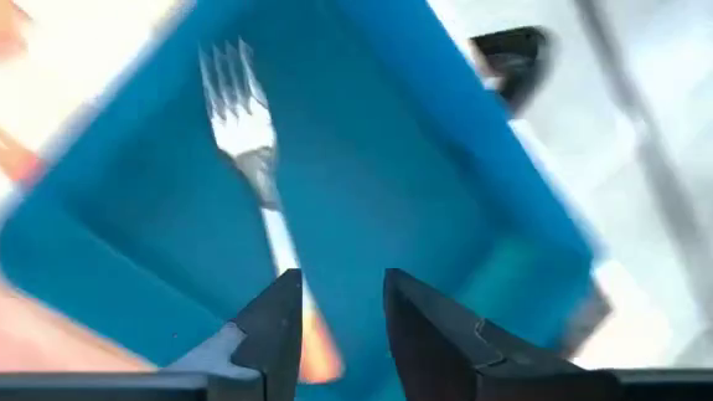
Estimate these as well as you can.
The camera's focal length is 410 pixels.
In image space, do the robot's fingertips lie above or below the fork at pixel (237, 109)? below
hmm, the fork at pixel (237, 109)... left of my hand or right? left
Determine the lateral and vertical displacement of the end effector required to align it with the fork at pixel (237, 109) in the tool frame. 2.0 inches to the left and 1.4 inches up
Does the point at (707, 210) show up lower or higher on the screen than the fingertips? higher
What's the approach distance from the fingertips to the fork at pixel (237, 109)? 5.2 inches
